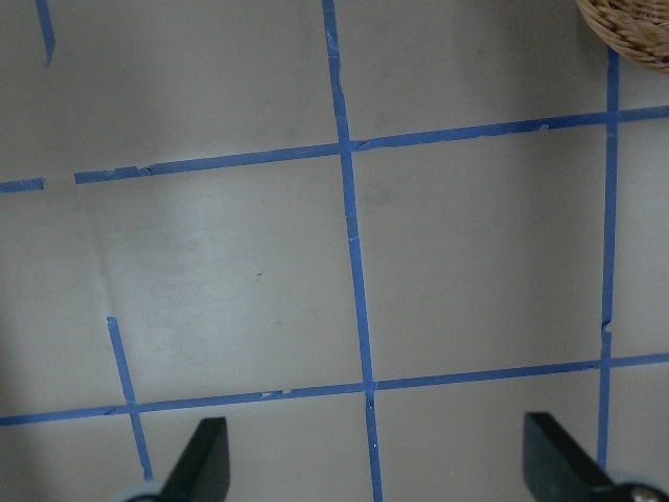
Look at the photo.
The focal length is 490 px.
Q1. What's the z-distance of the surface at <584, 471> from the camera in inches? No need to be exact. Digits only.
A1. 4

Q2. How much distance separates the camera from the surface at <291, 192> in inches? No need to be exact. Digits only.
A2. 18

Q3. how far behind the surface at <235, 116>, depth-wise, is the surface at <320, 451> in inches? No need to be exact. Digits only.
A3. 3

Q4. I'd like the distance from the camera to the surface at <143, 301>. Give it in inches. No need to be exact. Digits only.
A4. 19

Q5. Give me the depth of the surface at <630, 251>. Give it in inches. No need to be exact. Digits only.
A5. 18

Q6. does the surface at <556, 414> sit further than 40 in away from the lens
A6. no

